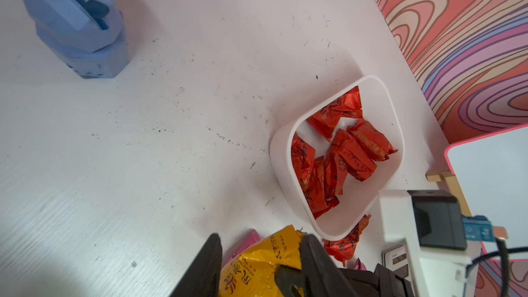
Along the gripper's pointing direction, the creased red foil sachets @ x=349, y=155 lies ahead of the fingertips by 23 cm.
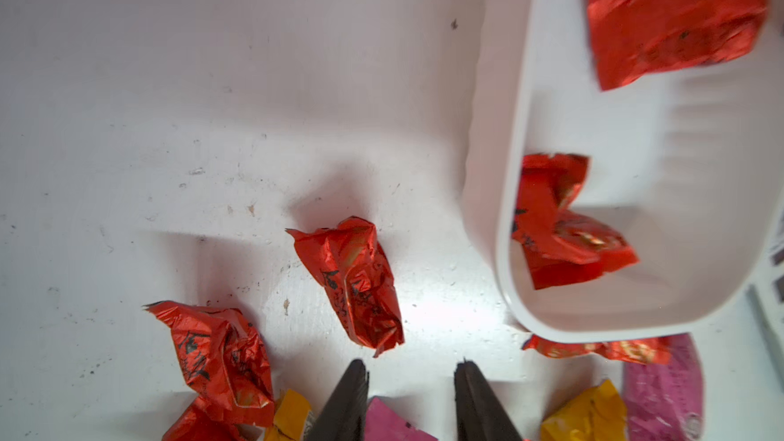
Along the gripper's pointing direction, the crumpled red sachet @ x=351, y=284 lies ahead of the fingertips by 7 cm.
